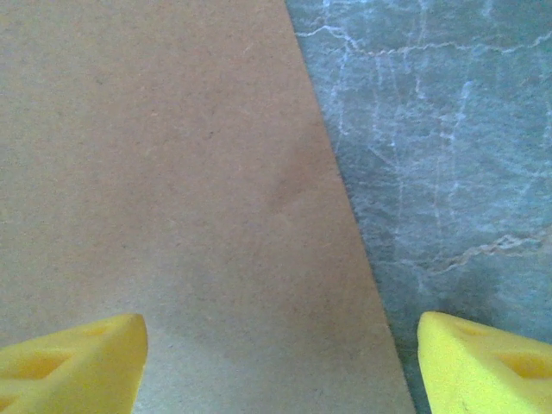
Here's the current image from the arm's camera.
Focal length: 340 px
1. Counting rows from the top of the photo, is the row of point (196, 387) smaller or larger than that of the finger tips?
larger
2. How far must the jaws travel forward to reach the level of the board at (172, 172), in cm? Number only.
2.9
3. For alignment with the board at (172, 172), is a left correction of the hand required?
yes
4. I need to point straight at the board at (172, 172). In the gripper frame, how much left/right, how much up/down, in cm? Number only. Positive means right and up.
(-3.3, 3.6)
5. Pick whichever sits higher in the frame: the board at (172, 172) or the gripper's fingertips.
the board at (172, 172)
